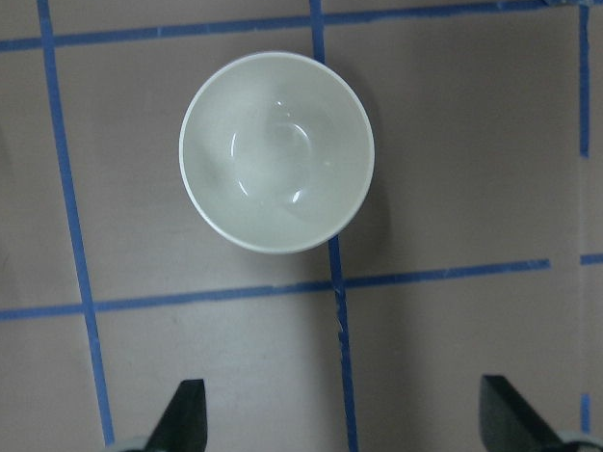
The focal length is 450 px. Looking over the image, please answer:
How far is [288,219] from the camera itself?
396 mm

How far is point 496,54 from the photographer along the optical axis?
0.40 m

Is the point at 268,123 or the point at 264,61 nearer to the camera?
the point at 264,61

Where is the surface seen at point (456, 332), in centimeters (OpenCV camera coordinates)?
(15.1, 10.4, 43.6)

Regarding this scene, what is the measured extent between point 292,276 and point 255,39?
0.22 meters

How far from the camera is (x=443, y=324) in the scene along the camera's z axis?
43.5 cm

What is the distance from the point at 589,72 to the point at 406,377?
0.33 metres

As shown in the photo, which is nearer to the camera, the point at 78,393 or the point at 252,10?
the point at 252,10

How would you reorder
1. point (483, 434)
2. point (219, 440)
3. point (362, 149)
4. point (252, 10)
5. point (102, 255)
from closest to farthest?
point (483, 434)
point (362, 149)
point (252, 10)
point (102, 255)
point (219, 440)

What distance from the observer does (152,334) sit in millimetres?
429

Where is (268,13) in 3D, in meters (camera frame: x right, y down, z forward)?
(-0.029, -0.187, 0.393)

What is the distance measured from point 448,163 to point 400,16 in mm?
138

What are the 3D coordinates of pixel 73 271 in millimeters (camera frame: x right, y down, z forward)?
(-213, 42, 419)

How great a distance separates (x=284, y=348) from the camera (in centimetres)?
43.5

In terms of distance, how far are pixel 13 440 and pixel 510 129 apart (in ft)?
1.85

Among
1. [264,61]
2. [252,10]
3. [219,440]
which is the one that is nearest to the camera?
[264,61]

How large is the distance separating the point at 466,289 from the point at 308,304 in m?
0.15

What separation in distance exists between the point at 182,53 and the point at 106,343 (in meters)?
0.28

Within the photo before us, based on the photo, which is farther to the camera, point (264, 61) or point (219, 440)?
point (219, 440)

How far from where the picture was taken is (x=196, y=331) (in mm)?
430

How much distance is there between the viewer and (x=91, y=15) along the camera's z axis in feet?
1.27

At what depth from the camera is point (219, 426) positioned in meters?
0.44

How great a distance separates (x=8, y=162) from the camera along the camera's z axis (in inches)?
15.91
